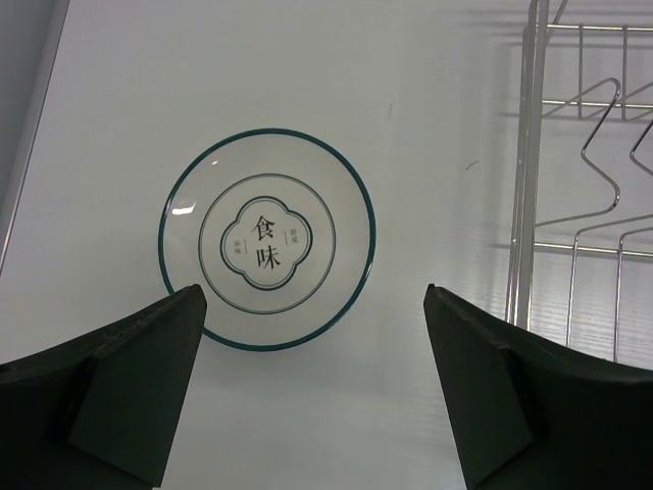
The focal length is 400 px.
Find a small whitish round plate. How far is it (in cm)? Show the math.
Position in the image: (268, 225)
Endpoints: (198, 157), (339, 318)
Size in pixels = sqrt((339 - 198)^2 + (318 - 157)^2) = 214 px
True size ≈ 19.0 cm
Distance = focal length * true size / size in pixels = 400 * 19.0 / 214 = 35.5 cm
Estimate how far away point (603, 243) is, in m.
0.300
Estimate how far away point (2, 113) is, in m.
0.410
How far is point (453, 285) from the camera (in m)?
0.312
